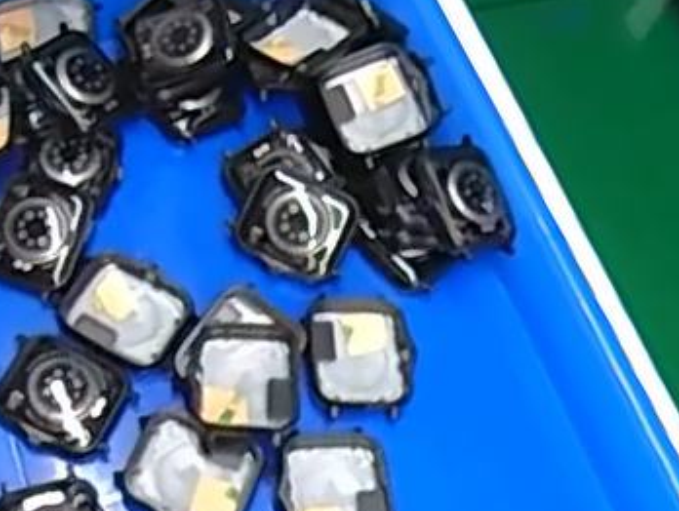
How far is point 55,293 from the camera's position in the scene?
40.5cm

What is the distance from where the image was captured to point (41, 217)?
0.406 metres

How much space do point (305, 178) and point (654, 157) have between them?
716 mm

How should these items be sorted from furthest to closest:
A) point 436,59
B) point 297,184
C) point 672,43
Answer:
point 672,43
point 436,59
point 297,184

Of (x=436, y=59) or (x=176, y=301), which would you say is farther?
(x=436, y=59)

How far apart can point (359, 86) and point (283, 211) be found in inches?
2.42

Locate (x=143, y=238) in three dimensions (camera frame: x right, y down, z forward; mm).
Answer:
(-75, -6, 428)

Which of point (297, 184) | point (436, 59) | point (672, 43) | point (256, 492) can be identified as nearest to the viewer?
point (256, 492)

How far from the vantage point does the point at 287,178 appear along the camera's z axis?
0.429m

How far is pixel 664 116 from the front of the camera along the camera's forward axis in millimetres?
1063

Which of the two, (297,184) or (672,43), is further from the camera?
(672,43)

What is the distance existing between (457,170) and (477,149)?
0.018 meters

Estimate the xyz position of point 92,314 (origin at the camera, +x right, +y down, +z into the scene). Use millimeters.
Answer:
(-90, 22, 408)

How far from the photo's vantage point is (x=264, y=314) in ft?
1.355

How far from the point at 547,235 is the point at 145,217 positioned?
15.1cm

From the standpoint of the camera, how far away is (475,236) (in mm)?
432

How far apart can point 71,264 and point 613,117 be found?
76.6 cm

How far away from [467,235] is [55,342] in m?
0.157

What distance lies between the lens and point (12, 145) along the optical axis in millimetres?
415

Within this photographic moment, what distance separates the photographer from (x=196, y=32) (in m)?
0.435

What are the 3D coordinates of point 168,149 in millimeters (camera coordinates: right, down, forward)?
(-68, -43, 450)

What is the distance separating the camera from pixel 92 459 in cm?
38.3

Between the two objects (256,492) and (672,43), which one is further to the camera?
(672,43)
